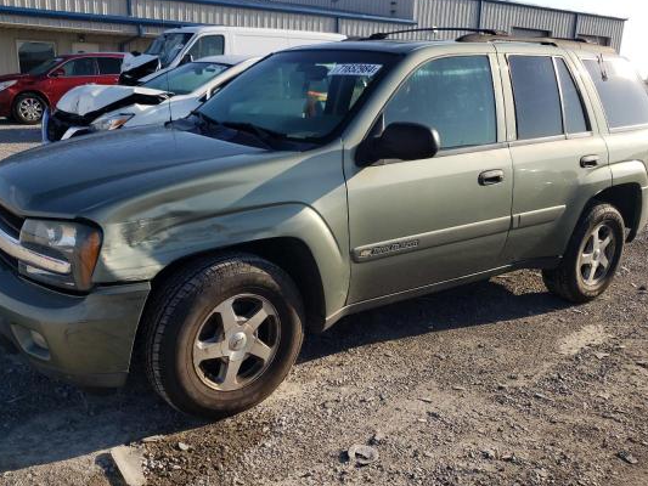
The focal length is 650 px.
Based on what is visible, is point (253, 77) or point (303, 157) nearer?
point (303, 157)

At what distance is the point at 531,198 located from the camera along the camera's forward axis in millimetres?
4226

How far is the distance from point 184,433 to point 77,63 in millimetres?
15134

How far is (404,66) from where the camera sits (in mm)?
3686

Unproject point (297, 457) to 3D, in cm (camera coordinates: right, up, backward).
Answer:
(-12, -97, -295)

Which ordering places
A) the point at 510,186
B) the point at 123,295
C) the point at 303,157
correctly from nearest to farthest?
1. the point at 123,295
2. the point at 303,157
3. the point at 510,186

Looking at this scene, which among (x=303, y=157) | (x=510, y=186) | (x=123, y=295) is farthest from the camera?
(x=510, y=186)

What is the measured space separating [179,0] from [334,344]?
23384 millimetres

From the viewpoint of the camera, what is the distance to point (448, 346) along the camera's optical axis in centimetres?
417

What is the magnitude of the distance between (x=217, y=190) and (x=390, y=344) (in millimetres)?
1726

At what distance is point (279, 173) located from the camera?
10.4 ft

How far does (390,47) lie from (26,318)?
2.49 metres

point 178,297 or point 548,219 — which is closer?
point 178,297

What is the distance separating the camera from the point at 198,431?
3115 millimetres

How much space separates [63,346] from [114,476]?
1.95ft

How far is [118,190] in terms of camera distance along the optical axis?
287 centimetres

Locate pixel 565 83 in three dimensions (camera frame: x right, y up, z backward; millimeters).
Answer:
(1690, 1117, -4556)

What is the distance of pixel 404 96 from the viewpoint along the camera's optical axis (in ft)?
12.0

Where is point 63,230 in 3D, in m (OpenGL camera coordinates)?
(-1.10, 0.05, -2.76)

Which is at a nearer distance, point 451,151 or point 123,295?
point 123,295

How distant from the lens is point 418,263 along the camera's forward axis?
3.75 meters

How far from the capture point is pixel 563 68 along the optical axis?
4.59m

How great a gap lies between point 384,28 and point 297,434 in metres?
29.0
